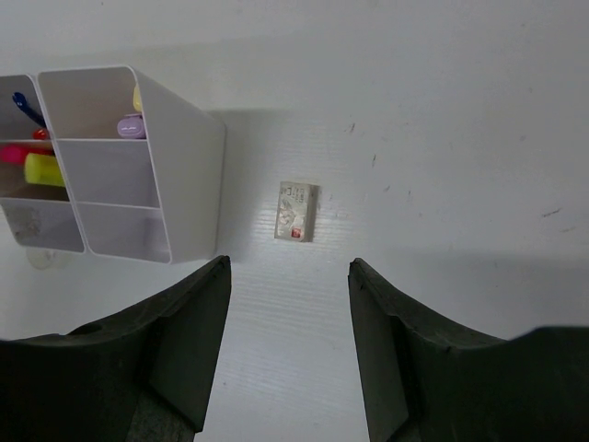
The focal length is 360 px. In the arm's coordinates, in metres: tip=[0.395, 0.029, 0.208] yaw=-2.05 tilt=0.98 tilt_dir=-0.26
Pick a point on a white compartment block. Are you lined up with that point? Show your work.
White compartment block: pixel (193, 185)
Going straight down, the gripper lands at: (360, 254)
Offset right in the picture ~ -0.140 m
Offset up in the picture ~ 0.060 m
Picture right, in the arm's axes = (cos(yaw), sin(yaw)) = (cos(-2.05), sin(-2.05)) = (-0.461, -0.887)
Picture up, in the arm's axes = (-sin(yaw), cos(yaw)) = (0.887, -0.461)
Move = offset right * picture right + offset up * picture up = -0.140 * (-0.461, -0.887) + 0.060 * (0.887, -0.461) = (0.118, 0.097) m
New position = tip + move = (0.395, 0.029) + (0.118, 0.097) = (0.513, 0.126) m
Distance to move = sqrt(0.118**2 + 0.097**2) = 0.153 m
Lined up (within 0.02 m)? 0.153 >= 0.02, so no
